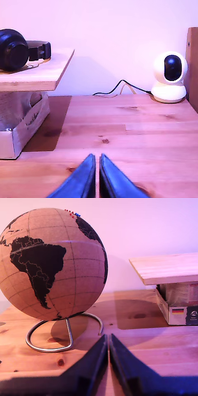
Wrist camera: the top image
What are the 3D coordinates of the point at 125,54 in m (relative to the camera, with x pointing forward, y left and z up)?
(0.736, -0.072, 0.120)

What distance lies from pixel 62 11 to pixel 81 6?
5.0 centimetres

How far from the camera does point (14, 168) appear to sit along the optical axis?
407 millimetres

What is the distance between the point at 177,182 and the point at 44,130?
0.840ft

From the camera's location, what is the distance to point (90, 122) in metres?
0.553

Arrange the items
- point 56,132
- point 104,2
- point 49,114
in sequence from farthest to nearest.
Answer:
point 104,2 → point 49,114 → point 56,132

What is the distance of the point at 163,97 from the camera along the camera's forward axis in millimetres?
687

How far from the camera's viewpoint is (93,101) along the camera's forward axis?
2.150ft

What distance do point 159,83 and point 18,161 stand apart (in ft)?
1.451

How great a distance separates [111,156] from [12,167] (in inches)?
6.16

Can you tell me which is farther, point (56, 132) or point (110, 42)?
point (110, 42)

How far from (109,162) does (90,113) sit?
18.67 inches

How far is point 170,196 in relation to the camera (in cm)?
36.5

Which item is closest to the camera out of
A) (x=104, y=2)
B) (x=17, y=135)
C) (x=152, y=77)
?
(x=17, y=135)

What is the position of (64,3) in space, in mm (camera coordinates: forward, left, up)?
(677, 84, 235)

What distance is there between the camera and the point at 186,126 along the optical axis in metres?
0.552

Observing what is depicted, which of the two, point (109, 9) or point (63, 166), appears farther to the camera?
point (109, 9)

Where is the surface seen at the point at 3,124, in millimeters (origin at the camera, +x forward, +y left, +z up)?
(474, 167, -46)

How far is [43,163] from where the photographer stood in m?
0.418

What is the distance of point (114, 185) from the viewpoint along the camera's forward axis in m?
0.096

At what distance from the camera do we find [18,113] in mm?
502

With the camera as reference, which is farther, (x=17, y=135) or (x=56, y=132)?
(x=56, y=132)

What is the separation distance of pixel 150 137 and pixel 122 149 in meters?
0.070
